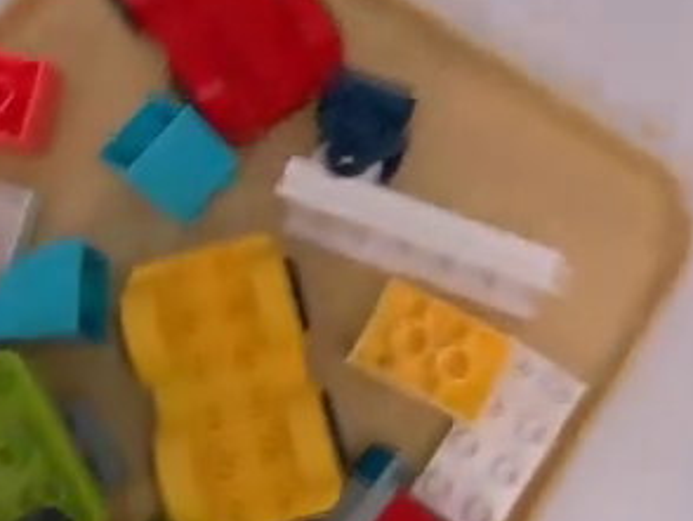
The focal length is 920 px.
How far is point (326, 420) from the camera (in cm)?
30.8
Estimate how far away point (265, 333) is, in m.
0.314
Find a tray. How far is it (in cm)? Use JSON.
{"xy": [585, 201], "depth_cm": 35.2}
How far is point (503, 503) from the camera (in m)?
0.314
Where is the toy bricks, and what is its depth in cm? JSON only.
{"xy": [225, 378], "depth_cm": 31.0}
